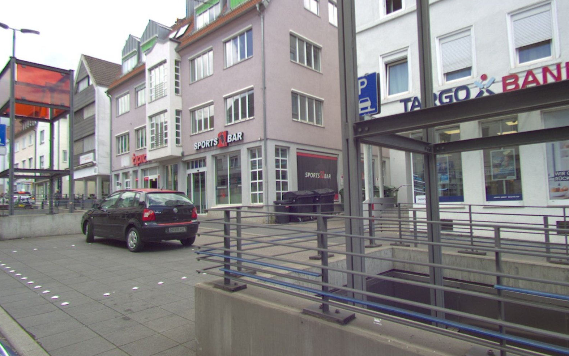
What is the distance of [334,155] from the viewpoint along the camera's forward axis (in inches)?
826

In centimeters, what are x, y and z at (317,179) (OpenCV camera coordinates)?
(185, 9, 1974)

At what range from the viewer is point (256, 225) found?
625 inches

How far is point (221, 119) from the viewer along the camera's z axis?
1936cm

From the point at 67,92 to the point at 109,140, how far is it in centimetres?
2019

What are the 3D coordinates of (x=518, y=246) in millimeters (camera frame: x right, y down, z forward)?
(6104, 1736, 9262)

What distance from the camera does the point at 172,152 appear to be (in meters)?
21.6

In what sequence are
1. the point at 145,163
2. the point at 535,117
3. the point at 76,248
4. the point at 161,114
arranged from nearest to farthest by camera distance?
the point at 76,248 < the point at 535,117 < the point at 161,114 < the point at 145,163

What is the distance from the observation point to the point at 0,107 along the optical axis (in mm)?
12764

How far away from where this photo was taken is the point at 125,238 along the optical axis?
28.1ft

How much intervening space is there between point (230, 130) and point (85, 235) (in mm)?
10025

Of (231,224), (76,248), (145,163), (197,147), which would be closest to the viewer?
(76,248)

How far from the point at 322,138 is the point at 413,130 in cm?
831

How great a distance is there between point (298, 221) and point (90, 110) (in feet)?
82.5

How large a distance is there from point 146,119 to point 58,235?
13.3 meters

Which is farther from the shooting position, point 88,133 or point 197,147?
point 88,133

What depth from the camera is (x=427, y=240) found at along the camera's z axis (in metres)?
10.6

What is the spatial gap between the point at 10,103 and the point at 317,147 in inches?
522

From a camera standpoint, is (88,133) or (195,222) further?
(88,133)

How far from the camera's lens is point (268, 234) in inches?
488

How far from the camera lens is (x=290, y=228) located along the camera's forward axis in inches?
559

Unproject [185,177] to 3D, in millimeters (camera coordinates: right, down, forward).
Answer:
(-6063, -16, 22241)
